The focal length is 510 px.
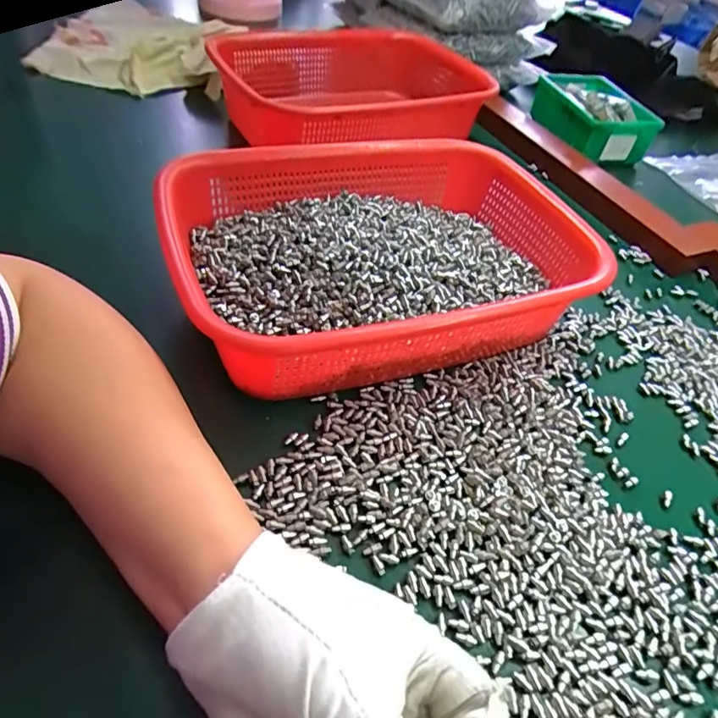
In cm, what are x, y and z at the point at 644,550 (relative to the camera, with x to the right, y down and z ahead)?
(15.6, 10.5, 27.8)

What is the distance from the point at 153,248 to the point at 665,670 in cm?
103.4

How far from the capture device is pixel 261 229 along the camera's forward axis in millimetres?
374

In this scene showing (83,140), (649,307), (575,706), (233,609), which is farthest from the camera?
(83,140)

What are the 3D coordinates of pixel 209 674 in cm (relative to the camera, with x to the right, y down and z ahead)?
(-4.9, 10.4, 16.7)

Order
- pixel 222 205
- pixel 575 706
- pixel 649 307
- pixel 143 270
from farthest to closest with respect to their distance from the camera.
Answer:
pixel 143 270, pixel 649 307, pixel 222 205, pixel 575 706

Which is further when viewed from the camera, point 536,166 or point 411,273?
point 536,166

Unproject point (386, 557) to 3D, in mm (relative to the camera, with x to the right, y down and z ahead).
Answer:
(14, 100, 257)

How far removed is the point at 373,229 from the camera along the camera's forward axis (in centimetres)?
38.0

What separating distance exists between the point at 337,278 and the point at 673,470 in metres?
0.245

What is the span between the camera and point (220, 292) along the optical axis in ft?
1.102

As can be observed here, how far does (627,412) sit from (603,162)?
0.402 metres

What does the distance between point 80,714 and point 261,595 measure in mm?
109

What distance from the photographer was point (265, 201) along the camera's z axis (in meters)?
0.407

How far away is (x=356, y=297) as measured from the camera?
33.3cm

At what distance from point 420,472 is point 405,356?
0.233 feet

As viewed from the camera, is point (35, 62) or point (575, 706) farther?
point (35, 62)

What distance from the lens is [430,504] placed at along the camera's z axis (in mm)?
278

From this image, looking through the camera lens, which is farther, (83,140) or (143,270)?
(143,270)

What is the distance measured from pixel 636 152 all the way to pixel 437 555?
579 mm

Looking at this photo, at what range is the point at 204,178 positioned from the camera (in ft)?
1.198

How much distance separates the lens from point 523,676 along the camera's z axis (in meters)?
0.228

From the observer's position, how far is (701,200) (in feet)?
1.925
